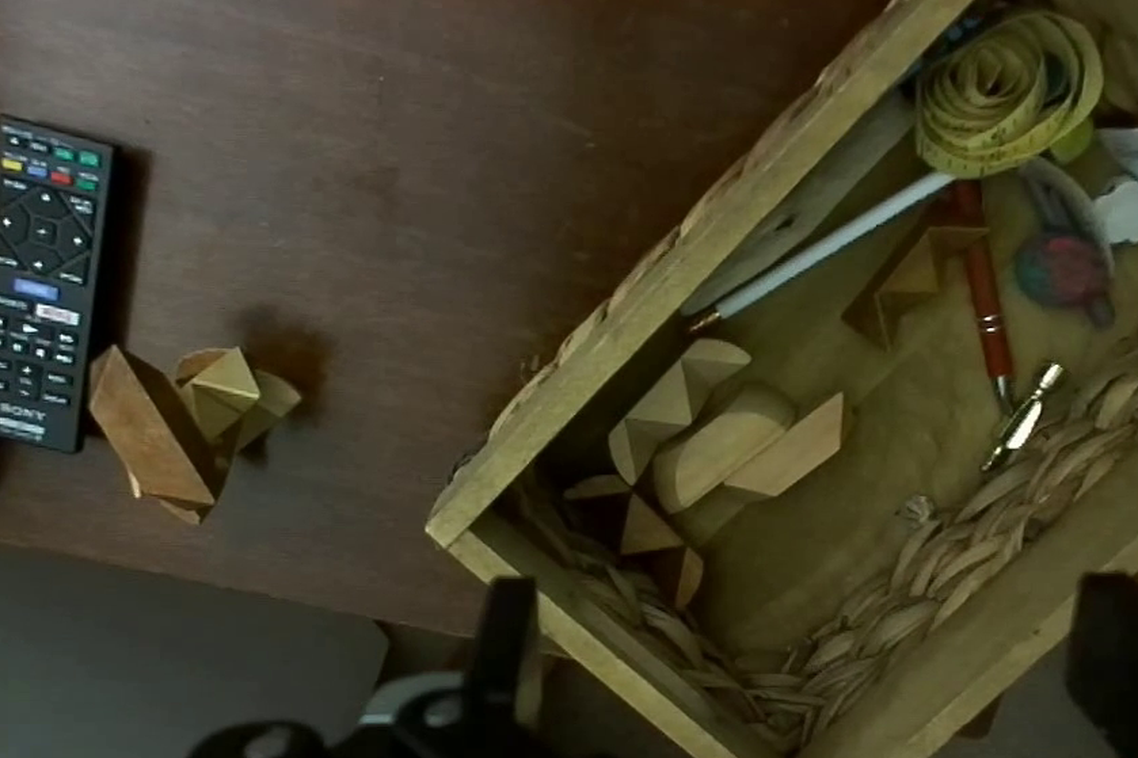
### Tapping the white stick at x=833, y=243 on its left side as the camera sees it: will that move the white stick at x=833, y=243 away from the coiled yellow tape at x=1011, y=95?
[a] no
[b] yes
[a]

### In a left-right mirrored copy of this photo, which side shows the red pen at x=986, y=305, right or left?
[a] right
[b] left
[b]

### With the gripper at the image centre, which of its sides is more likely to bump the red pen at x=986, y=305, left or right?
[a] left
[b] right
[b]

### After the white stick at x=833, y=243 and the coiled yellow tape at x=1011, y=95 trade places, the coiled yellow tape at x=1011, y=95 ends up on which side of where it started in the image, left or right?
[a] right
[b] left
[b]

